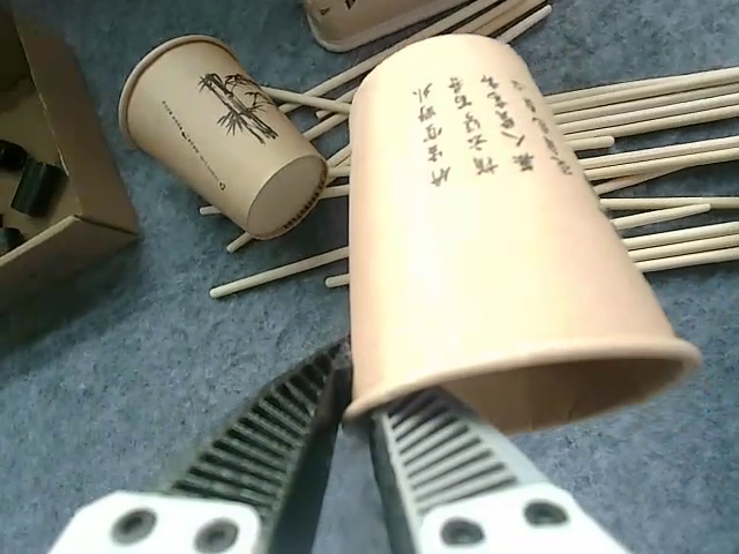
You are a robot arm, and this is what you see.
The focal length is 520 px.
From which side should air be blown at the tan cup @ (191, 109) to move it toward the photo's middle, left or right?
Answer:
Left.
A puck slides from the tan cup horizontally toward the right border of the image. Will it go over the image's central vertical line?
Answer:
Yes.
